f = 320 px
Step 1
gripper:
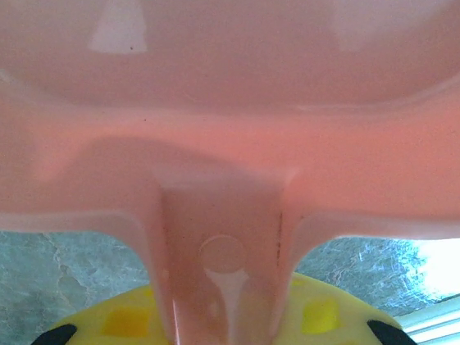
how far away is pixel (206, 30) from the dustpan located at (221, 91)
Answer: 1.4 cm
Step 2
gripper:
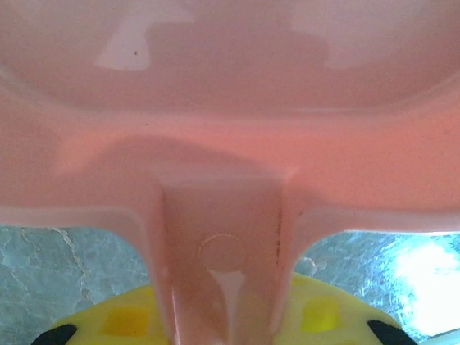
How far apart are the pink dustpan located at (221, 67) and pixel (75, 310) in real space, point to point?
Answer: 18.3 cm
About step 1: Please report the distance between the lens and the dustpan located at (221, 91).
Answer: 7.5 cm
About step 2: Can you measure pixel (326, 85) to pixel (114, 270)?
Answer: 13.7 cm
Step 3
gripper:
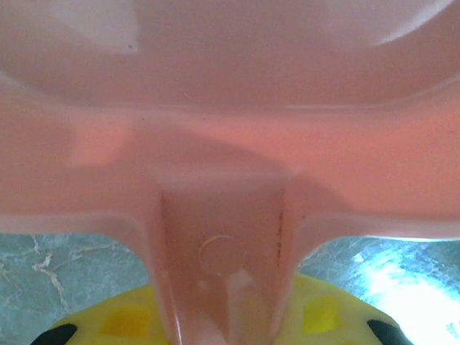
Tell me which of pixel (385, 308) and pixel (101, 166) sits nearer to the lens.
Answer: pixel (101, 166)
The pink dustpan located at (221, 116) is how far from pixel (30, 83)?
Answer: 4.5 cm
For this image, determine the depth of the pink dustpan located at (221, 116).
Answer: 7.3 cm
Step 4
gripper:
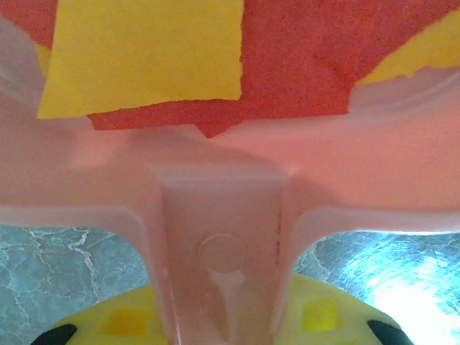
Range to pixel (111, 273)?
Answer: 13.7 cm
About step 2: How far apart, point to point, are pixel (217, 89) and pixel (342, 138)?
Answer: 3.0 cm
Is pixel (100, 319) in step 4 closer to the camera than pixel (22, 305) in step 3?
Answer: yep
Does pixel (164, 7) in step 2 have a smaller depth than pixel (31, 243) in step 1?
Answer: yep
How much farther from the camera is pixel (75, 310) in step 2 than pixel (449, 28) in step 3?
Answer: 12.3 cm
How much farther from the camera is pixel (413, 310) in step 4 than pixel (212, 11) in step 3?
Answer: 9.9 cm
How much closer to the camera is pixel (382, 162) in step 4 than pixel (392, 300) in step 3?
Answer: 7.7 cm
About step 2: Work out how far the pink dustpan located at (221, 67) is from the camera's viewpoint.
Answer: 7.4 cm
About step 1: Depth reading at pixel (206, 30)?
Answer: 7.0 cm
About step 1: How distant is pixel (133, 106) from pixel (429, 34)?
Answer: 6.8 cm
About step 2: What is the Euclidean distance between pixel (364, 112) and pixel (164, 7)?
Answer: 5.1 cm
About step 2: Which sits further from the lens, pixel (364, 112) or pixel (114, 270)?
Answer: pixel (114, 270)
